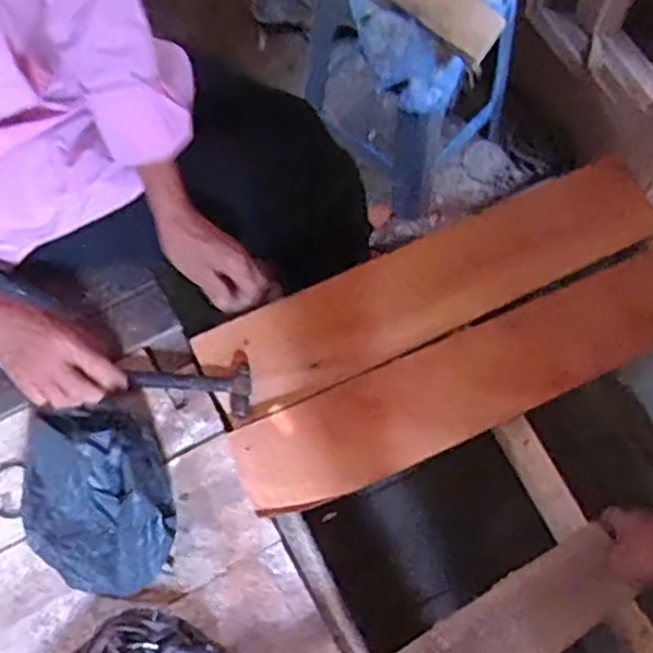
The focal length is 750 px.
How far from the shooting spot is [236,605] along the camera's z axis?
0.792m

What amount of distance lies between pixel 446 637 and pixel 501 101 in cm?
121.8

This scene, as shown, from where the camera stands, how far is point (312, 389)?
876 millimetres

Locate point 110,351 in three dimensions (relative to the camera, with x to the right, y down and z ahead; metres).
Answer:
(-0.255, 0.029, 0.884)

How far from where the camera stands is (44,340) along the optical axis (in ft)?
2.650

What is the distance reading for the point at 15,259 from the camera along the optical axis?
90.3cm

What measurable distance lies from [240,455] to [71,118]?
41.6 centimetres

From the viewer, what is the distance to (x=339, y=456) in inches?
33.47

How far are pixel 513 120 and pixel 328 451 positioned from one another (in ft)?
3.567

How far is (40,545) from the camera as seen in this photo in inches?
31.42

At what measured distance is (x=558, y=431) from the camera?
1207 millimetres

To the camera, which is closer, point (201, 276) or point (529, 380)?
point (201, 276)

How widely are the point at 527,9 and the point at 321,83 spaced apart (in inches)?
18.48

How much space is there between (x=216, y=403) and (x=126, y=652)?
28.2cm

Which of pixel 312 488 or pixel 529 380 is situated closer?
pixel 312 488

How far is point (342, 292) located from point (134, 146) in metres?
0.306

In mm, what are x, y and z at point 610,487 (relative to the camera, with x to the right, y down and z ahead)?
(452, 256, 1174)

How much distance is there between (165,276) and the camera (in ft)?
2.977

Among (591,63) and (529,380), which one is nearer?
(529,380)

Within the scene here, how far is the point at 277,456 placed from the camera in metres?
0.841

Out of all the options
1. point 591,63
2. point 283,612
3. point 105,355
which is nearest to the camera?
point 283,612

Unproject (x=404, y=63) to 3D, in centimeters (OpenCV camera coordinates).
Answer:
(13.7, -46.0, 131.5)

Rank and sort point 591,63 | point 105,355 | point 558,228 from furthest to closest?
point 591,63
point 558,228
point 105,355
